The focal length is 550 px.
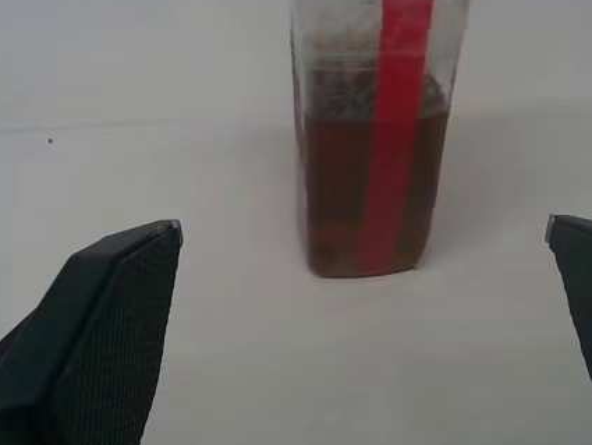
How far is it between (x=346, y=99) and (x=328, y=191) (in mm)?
31

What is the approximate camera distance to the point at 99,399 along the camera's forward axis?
69mm

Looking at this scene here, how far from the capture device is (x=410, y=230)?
0.590 feet

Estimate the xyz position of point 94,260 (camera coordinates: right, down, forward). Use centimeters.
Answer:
(-2.8, 0.5, 7.7)

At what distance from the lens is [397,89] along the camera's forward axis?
5.84 inches

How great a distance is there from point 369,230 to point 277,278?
0.135 ft

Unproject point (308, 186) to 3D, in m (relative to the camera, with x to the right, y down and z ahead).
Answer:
(0.004, -0.011, 0.172)

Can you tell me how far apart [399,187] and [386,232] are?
18mm

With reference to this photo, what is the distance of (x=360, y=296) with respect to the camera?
0.194 metres

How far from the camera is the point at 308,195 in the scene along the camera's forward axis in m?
0.174

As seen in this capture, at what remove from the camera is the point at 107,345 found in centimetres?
7.0

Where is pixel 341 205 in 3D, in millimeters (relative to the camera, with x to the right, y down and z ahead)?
(15, -5, 172)

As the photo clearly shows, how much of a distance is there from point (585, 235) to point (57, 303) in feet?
0.261

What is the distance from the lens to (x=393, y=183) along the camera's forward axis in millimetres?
167

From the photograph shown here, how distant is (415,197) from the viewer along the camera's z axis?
0.562ft

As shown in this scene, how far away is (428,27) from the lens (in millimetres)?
137
